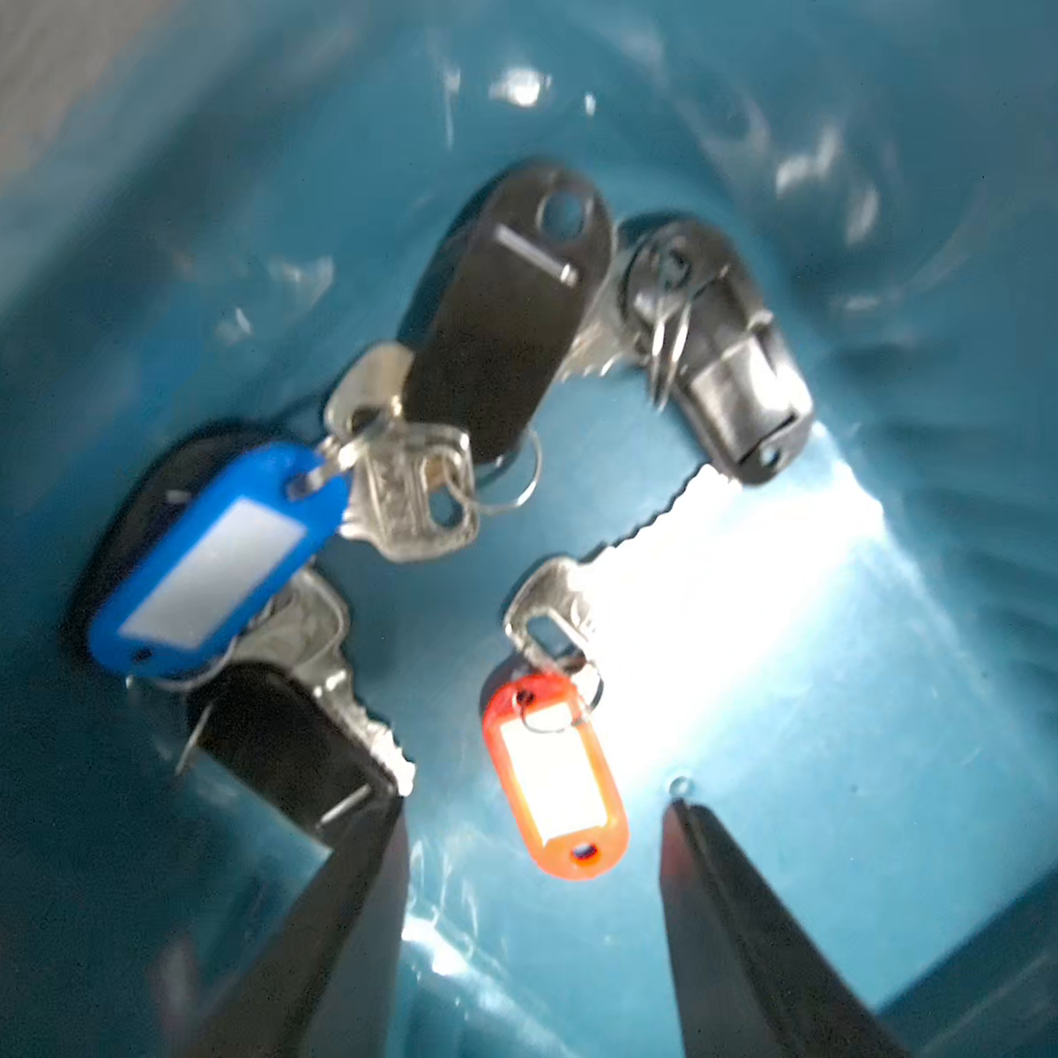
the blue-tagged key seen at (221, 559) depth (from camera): 4 inches.
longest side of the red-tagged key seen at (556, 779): 2 inches.
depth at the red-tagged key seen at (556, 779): 5 inches.
